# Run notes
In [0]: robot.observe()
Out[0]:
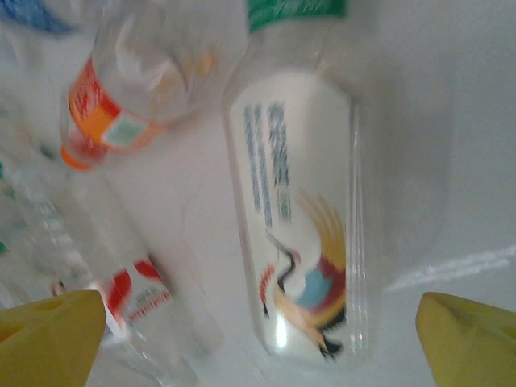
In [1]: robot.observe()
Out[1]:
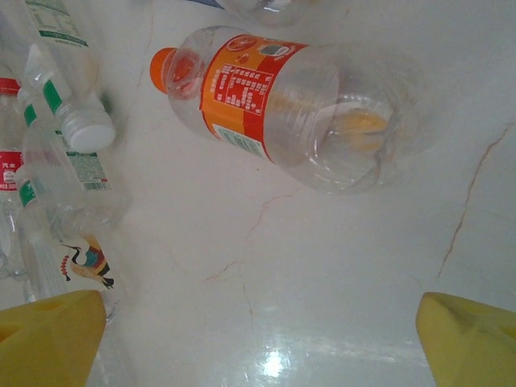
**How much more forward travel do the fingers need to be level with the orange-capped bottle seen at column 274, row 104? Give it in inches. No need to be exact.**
About 2 inches

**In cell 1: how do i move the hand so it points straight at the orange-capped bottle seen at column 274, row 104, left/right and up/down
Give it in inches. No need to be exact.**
0 inches right; 2 inches up

